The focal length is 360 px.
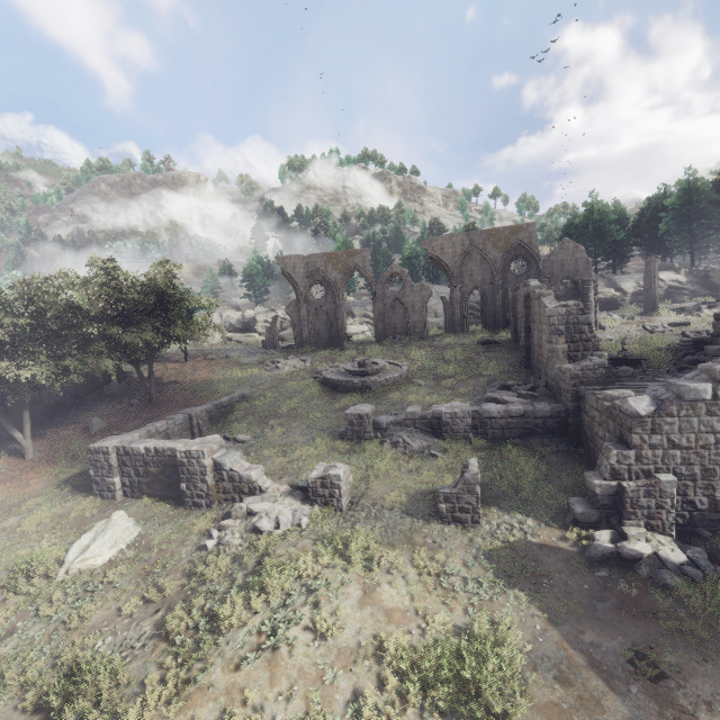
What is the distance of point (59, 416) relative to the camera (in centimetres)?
2445

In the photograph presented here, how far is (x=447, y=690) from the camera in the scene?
7.25m

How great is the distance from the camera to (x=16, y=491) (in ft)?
55.0

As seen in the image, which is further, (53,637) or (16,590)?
(16,590)

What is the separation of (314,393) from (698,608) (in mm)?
19749

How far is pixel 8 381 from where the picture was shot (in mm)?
18516

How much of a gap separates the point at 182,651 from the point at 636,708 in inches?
367

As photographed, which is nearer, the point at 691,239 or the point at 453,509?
the point at 453,509

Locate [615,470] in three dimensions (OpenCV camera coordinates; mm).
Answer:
(7665, 3319, 10781)

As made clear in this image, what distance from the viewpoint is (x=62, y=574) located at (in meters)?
11.6

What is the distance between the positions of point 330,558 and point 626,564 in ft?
26.7

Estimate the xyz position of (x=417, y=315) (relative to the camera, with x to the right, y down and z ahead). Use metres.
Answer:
(5.89, -4.52, 36.62)

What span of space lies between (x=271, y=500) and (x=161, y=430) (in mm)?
8474

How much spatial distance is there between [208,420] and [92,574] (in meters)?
10.1

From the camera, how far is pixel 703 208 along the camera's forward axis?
44438mm

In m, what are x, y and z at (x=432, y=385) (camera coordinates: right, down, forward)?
(4.77, 1.66, 23.67)

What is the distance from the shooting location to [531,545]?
1094cm

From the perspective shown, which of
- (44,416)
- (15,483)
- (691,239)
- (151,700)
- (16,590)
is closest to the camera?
(151,700)

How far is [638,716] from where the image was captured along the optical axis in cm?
678

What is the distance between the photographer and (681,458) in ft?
34.0

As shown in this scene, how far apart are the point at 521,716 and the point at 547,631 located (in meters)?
2.04

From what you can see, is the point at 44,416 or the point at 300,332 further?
the point at 300,332

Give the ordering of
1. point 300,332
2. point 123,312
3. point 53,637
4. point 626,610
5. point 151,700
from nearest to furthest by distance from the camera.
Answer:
point 151,700 < point 626,610 < point 53,637 < point 123,312 < point 300,332
